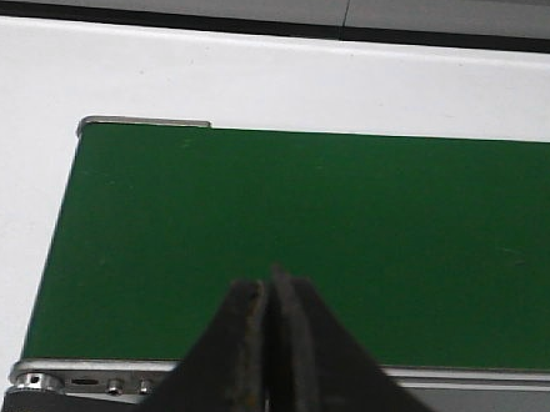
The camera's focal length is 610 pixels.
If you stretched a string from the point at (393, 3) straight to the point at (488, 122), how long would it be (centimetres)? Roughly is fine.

Approx. 13 cm

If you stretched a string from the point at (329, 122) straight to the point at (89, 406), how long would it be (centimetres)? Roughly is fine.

Approx. 29 cm

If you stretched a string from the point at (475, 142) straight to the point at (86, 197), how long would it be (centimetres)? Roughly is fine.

Approx. 24 cm

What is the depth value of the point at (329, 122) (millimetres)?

Approx. 483 mm

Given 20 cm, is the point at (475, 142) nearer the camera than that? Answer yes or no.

No

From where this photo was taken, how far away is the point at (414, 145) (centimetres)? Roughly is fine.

Approx. 38 cm

